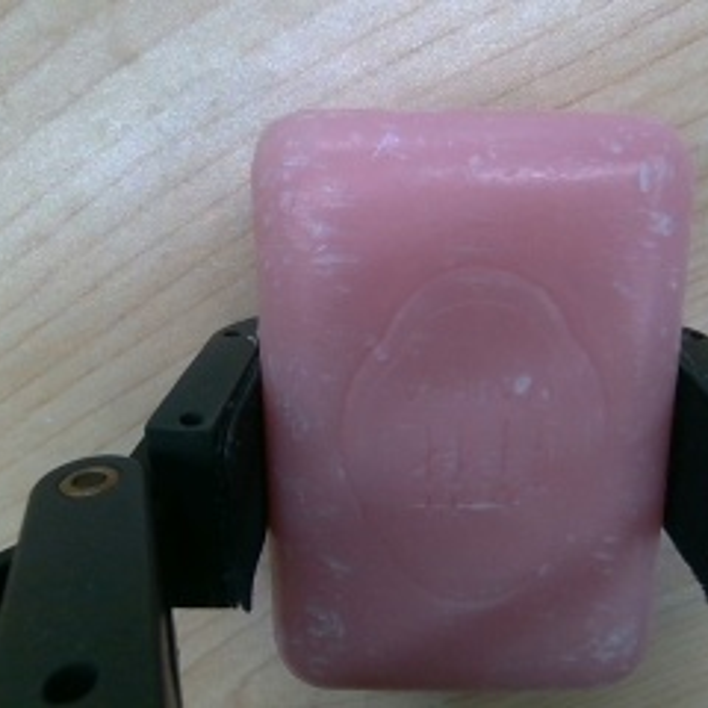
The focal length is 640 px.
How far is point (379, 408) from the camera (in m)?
0.070
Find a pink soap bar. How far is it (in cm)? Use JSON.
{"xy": [473, 234], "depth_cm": 6.7}
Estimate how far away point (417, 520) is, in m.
0.073
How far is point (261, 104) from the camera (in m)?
0.097
